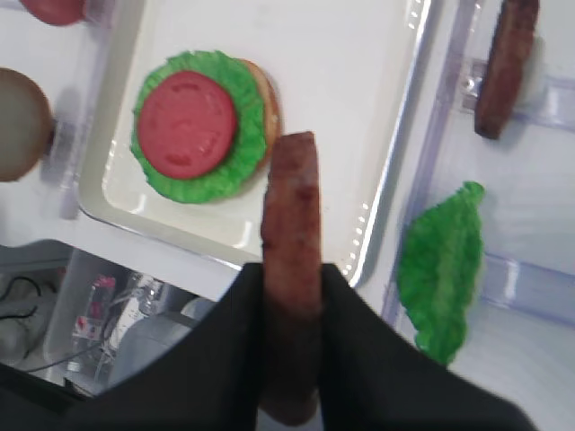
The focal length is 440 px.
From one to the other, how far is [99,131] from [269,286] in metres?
0.339

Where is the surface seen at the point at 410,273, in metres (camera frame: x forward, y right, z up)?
(0.311, 0.085, -0.051)

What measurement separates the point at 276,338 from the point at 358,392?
42 mm

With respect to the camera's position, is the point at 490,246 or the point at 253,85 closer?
the point at 490,246

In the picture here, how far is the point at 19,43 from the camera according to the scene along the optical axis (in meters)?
0.436

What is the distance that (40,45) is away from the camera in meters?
0.428

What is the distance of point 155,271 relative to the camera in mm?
383

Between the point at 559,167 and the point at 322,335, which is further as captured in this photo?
the point at 559,167

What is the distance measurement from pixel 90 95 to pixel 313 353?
0.369 meters

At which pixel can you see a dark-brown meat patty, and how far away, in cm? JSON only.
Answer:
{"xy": [292, 206], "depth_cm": 10.2}

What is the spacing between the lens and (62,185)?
41.5 centimetres

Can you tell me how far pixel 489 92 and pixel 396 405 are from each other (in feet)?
0.711

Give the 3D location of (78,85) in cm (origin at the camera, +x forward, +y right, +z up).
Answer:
(41.1, -19.6, 10.8)

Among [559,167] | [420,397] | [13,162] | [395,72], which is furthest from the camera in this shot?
[13,162]

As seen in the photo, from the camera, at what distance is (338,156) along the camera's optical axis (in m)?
0.339

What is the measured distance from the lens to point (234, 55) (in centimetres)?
36.7

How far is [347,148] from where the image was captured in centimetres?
33.7

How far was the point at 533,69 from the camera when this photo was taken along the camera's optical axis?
0.264 m
